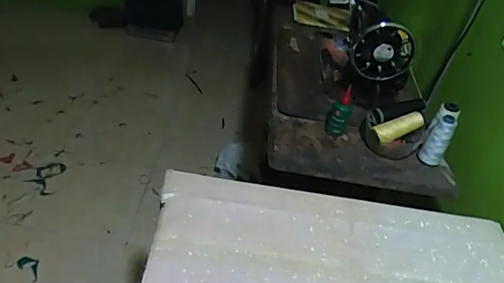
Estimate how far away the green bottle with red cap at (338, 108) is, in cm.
95.3
